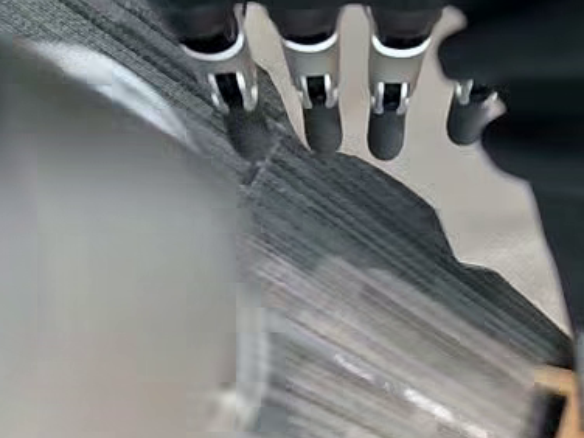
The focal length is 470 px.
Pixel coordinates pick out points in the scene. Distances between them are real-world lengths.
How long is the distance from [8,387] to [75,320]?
23mm

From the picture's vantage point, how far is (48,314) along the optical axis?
144mm

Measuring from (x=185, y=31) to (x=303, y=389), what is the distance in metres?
0.61

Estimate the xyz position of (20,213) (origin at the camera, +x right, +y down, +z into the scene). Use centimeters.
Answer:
(-7.3, -0.1, 14.0)

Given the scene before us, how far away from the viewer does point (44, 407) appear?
14.5 centimetres

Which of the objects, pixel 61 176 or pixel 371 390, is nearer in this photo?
pixel 61 176

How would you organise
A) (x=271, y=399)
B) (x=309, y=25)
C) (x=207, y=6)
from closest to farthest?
(x=207, y=6) → (x=309, y=25) → (x=271, y=399)

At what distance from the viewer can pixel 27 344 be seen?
0.456 feet

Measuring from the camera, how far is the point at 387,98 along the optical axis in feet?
0.50

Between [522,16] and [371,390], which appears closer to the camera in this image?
[522,16]

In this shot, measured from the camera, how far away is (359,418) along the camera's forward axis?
0.68 m

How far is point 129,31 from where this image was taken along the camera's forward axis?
60.1 centimetres

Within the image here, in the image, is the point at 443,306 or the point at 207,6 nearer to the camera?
the point at 207,6

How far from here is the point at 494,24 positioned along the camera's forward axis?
0.06 metres

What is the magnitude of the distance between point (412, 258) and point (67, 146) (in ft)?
2.10

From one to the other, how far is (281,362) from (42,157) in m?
0.54

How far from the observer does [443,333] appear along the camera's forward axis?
75.1 centimetres

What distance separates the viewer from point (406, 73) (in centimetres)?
14.1

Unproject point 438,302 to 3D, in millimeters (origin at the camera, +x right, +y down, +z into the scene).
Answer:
(243, 138, 752)

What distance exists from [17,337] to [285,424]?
0.56 metres

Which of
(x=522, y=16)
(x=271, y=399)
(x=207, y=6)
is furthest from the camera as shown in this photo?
(x=271, y=399)

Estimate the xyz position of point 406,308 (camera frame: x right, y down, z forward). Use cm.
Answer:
(18.2, 14.2, 72.8)

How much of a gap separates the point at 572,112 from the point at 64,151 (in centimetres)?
14.5
